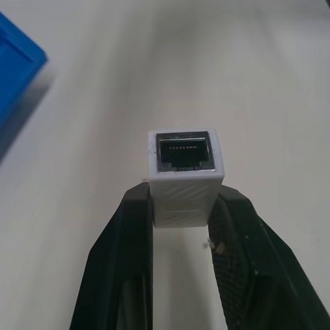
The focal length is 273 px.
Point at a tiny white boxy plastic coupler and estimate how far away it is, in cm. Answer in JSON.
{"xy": [184, 176], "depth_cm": 7.5}
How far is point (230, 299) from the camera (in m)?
0.07
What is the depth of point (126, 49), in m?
0.26
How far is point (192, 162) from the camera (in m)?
0.08
